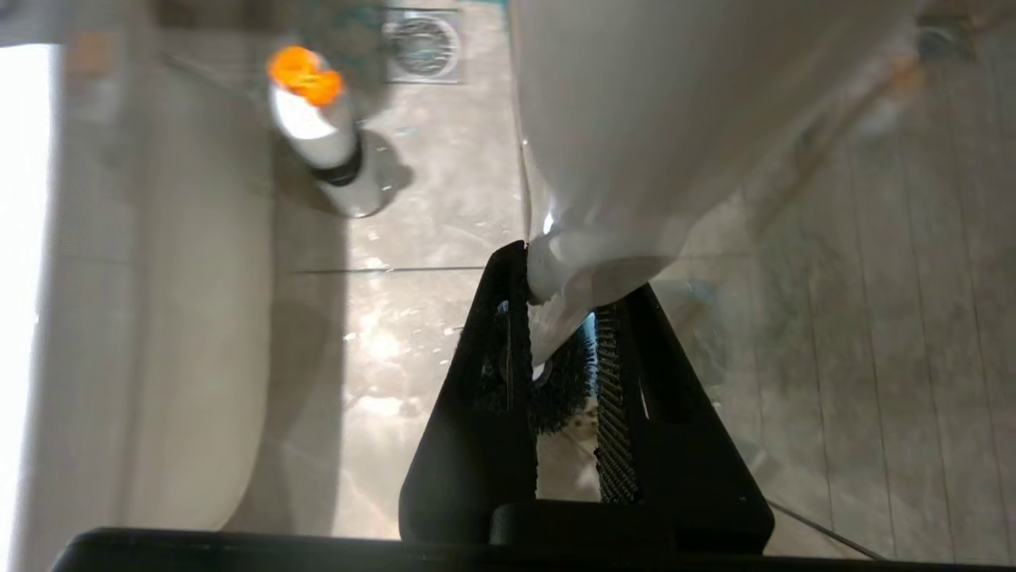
[request] In this image, is the orange cap narrower than 2 centimetres? Answer yes or no.
[reply] No.
